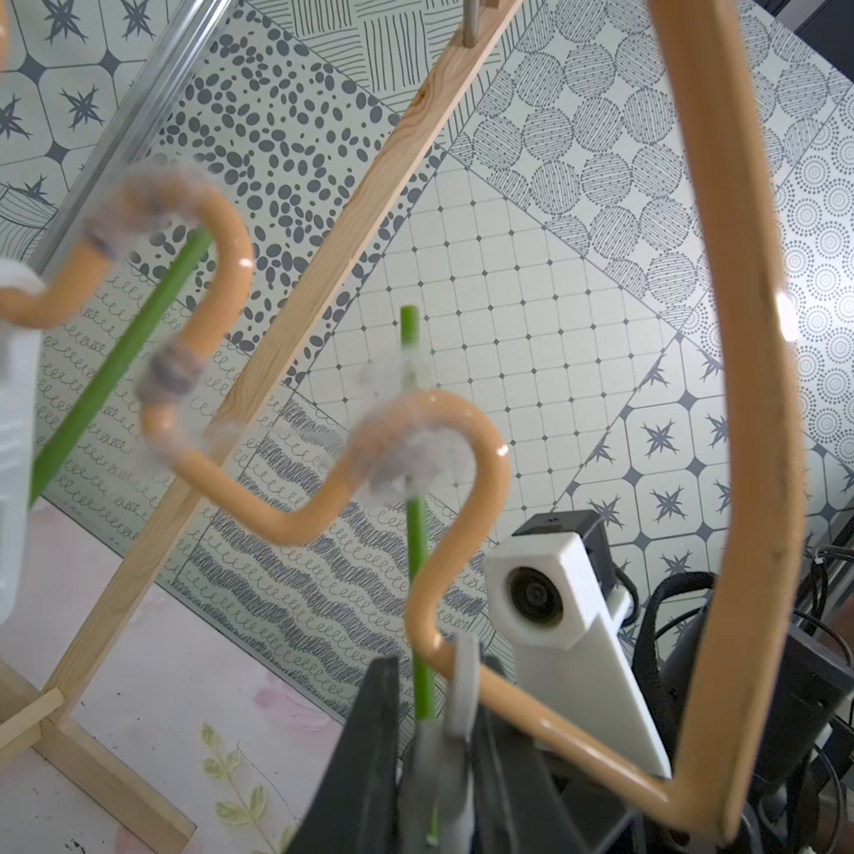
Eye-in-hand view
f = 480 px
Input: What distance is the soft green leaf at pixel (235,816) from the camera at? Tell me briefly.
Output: Approximately 400mm.
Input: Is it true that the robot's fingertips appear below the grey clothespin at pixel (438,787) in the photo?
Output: No.
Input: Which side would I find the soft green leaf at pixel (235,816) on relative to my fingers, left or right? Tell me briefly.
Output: Left, I think.
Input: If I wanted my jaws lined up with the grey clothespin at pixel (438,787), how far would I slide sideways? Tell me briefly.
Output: It's 1mm to the right.
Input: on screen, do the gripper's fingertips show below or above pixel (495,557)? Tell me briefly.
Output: The gripper's fingertips appear below pixel (495,557) in the image.
